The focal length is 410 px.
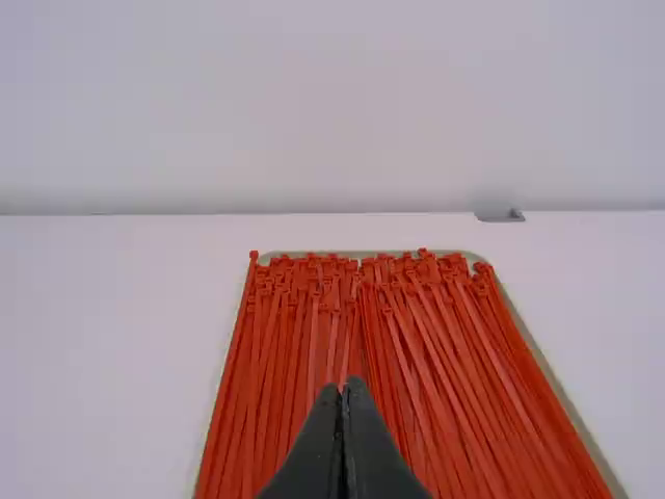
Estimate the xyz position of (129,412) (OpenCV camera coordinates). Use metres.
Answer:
(-0.155, 0.116, 0.294)

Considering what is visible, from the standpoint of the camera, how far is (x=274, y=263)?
17.46 inches

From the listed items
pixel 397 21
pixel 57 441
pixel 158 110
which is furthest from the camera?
pixel 158 110

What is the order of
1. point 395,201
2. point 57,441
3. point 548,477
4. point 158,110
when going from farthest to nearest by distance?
point 395,201 → point 158,110 → point 57,441 → point 548,477

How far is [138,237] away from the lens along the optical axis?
1.635ft

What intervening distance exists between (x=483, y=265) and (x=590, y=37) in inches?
12.30

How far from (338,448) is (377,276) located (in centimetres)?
36.1

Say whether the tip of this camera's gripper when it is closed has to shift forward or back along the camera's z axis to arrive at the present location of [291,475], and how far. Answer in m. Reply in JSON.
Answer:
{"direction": "back", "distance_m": 0.038}

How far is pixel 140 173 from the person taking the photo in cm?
54.6

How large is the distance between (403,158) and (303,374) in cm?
34.5

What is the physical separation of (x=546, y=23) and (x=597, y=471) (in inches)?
18.58

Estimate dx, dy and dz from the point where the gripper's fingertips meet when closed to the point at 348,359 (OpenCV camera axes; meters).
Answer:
(0.005, 0.051, 0.234)

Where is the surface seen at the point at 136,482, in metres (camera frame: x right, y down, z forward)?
(-0.129, 0.144, 0.253)

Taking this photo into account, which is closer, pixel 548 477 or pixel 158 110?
pixel 548 477

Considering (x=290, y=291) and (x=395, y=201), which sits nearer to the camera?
(x=290, y=291)

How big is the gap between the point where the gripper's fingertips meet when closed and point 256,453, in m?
0.205

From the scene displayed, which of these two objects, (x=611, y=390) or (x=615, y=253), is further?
(x=615, y=253)

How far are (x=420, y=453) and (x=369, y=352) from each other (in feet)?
0.296

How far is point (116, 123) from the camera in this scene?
1.672ft

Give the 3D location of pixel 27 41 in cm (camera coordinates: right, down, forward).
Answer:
(-35.6, -24.1, 45.7)

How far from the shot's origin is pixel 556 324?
0.381 m

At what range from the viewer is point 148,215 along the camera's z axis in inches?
21.57

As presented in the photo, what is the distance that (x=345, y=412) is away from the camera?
7.5cm

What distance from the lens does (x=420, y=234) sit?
52.0cm

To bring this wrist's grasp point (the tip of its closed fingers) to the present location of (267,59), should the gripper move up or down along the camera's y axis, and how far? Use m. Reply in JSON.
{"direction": "up", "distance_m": 0.265}

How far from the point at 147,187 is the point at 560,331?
53.2 centimetres

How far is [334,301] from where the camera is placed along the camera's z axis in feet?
1.270
